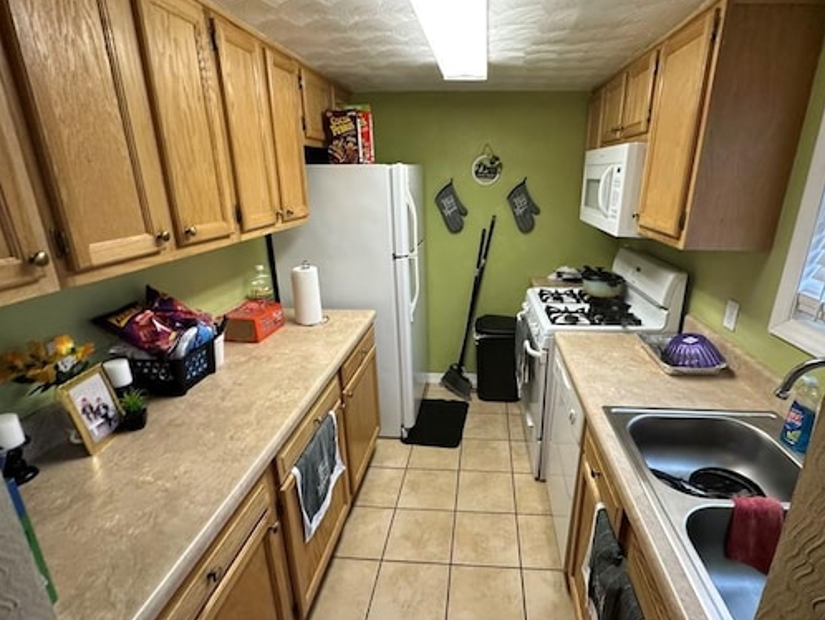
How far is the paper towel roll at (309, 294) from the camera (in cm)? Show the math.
Endpoints: (303, 263), (310, 326)
Real size ≈ 32.9 cm
Apparent size = sqrt((310 - 303)^2 + (326 - 263)^2) = 63 px
Focal length ≈ 420 px
Distance = focal length * real size / apparent size = 420 * 32.9 / 63 = 219.3 cm
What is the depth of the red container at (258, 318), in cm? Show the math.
Endpoints: (224, 320), (284, 320)
Real size ≈ 28.5 cm
Apparent size = 284 - 224 = 60 px
Distance = focal length * real size / apparent size = 420 * 28.5 / 60 = 199.5 cm
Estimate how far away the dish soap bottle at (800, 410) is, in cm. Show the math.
Endpoints: (812, 375), (791, 451)
Real size ≈ 23.5 cm
Apparent size = sqrt((812 - 791)^2 + (451 - 375)^2) = 79 px
Distance = focal length * real size / apparent size = 420 * 23.5 / 79 = 124.9 cm
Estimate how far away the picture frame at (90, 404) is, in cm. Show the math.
Endpoints: (75, 377), (107, 442)
Real size ≈ 21.0 cm
Apparent size = sqrt((107 - 75)^2 + (442 - 377)^2) = 72 px
Distance = focal length * real size / apparent size = 420 * 21.0 / 72 = 122.5 cm
